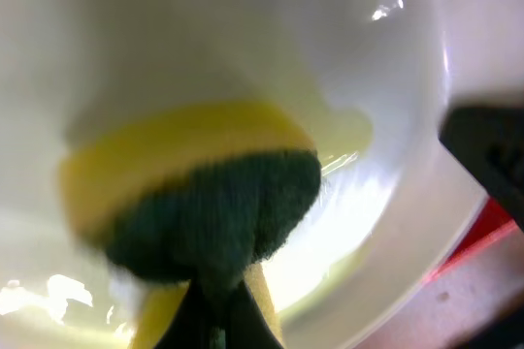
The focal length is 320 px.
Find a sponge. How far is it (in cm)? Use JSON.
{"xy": [191, 189], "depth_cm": 8.0}
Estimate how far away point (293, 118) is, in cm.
8.7
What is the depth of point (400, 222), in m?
0.125
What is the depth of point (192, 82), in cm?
7.5
